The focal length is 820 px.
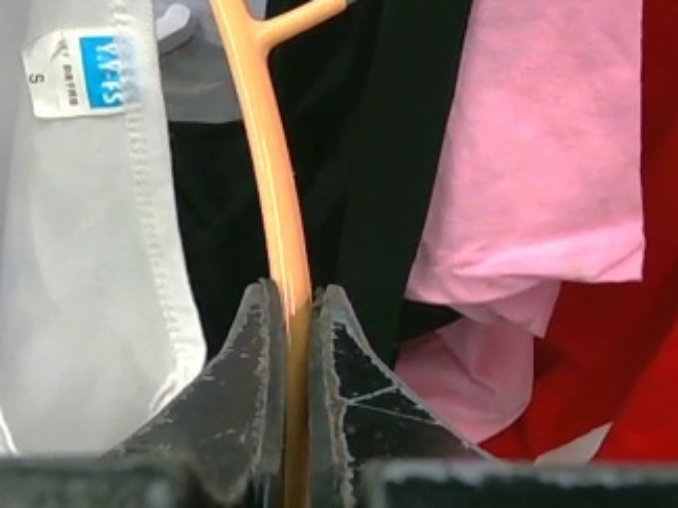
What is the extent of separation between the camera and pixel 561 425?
467 mm

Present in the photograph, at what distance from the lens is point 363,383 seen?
0.321 feet

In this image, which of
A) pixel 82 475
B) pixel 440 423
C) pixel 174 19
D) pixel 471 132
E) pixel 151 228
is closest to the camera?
pixel 82 475

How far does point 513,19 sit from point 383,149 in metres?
0.062

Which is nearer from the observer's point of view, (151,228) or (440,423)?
(440,423)

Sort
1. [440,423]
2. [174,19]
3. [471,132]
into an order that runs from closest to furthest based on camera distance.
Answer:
[440,423] < [471,132] < [174,19]

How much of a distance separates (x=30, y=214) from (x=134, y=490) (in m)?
0.183

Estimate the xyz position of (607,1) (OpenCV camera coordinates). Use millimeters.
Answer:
(79, -74, 239)

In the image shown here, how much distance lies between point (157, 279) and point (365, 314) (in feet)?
0.388

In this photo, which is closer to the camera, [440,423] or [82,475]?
[82,475]

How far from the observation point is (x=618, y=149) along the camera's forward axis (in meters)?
0.268

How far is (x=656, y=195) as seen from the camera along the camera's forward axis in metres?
0.324

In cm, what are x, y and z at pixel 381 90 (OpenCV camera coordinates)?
(1.4, -5.5, 27.4)

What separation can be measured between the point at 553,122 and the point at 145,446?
212mm

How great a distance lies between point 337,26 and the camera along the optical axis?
33.0 cm

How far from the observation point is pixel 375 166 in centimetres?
28.6

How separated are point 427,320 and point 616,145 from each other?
0.122 meters

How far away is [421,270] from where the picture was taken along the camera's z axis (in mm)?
293

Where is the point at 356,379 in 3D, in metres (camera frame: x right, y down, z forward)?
(0.002, 0.015, 0.099)

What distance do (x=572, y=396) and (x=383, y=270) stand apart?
0.687 ft

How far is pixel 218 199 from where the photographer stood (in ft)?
1.948

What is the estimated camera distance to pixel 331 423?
86 mm

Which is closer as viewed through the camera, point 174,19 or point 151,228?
point 151,228
